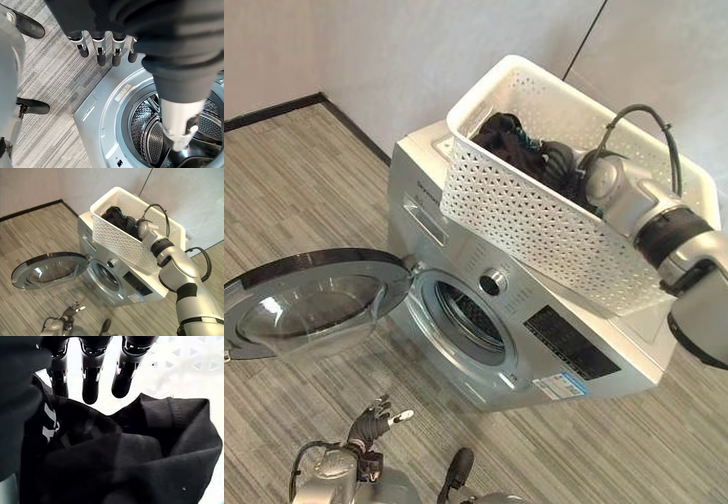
| the spot at pixel 111,478 camera range | 135 mm |
| distance from camera to the spot at pixel 13,446 | 61 mm |
| the spot at pixel 111,478 / the spot at pixel 202,416 distance | 105 mm |
